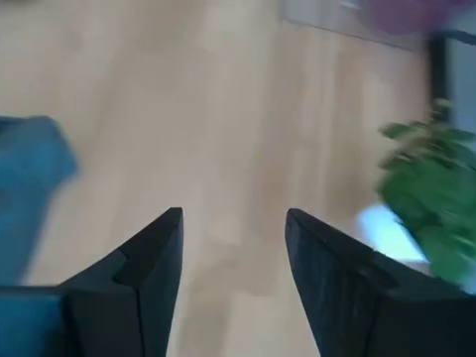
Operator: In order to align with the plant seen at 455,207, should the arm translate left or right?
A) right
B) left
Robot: A
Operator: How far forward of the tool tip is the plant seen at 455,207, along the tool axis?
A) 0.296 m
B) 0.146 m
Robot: B
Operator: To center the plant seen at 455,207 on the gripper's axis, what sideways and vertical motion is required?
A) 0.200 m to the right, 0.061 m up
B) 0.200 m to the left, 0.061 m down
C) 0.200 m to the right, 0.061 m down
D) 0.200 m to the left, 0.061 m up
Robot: C
